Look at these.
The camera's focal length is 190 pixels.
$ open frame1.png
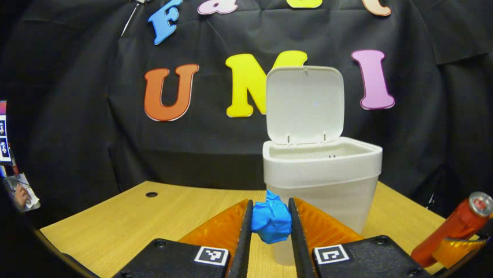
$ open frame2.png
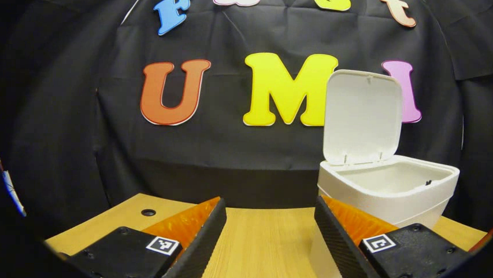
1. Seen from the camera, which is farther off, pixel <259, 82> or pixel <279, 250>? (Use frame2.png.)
Pixel <259, 82>.
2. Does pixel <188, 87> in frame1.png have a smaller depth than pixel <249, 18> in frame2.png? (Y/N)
N.
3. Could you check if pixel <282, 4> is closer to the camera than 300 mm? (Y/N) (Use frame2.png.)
N.
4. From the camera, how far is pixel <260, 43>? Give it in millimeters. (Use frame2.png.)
592 mm.
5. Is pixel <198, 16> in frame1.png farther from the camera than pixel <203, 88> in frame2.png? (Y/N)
Y.
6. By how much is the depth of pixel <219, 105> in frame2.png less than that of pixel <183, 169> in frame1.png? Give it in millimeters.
144 mm.
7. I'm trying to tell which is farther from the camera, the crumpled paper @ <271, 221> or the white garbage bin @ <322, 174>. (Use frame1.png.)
The white garbage bin.
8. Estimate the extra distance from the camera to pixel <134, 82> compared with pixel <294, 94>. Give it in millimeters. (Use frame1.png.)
373 mm.
